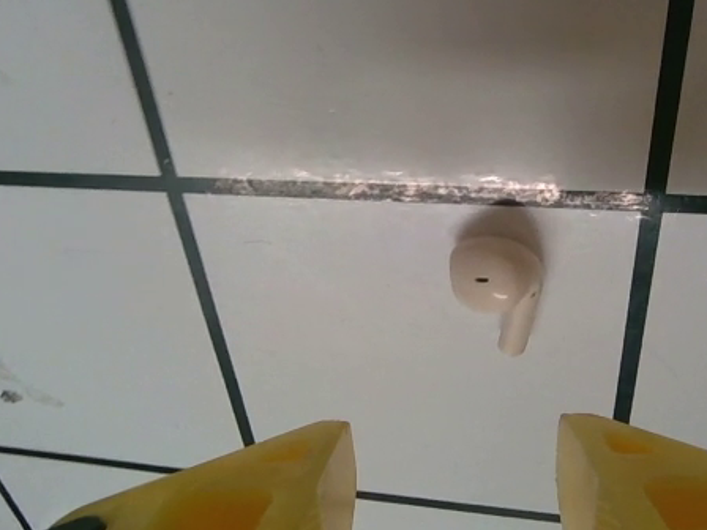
### Does the photo show a tile? Yes or no?
yes

